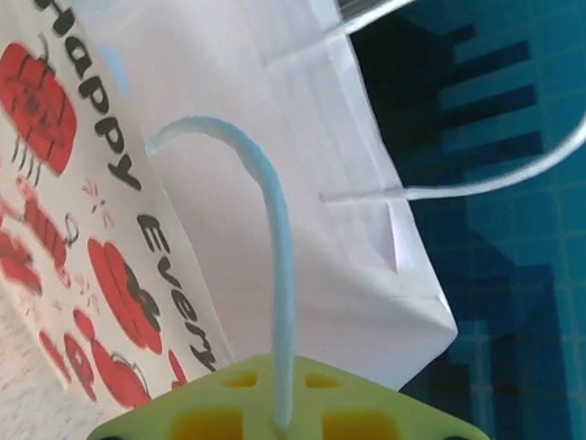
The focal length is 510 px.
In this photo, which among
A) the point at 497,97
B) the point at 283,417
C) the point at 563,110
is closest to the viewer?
the point at 283,417

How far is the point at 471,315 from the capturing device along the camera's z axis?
0.421m

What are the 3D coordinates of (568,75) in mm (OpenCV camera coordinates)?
(222, -117, 410)

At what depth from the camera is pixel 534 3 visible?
0.440m

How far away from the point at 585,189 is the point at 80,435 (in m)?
0.427

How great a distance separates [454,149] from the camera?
1.515 ft

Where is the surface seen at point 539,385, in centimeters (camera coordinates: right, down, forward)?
(17.7, 11.9, 37.8)

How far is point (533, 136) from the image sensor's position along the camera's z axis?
1.374 ft

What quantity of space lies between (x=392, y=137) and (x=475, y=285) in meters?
0.168

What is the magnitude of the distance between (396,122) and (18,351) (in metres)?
0.387

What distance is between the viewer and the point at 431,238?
1.505ft

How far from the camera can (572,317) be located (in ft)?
1.224

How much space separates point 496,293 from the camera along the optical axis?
1.349ft

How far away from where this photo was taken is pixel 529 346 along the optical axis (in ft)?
1.272

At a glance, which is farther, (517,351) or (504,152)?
(504,152)

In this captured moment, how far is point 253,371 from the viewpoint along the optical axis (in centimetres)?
8.4

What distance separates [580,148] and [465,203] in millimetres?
96

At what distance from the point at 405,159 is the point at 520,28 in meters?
0.152

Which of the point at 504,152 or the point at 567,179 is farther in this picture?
the point at 504,152

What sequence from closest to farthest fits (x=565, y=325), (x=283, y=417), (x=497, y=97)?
(x=283, y=417) → (x=565, y=325) → (x=497, y=97)

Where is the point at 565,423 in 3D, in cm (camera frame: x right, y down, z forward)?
(18.7, 13.9, 36.2)

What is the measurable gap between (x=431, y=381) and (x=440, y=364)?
16mm

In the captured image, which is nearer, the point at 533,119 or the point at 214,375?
the point at 214,375
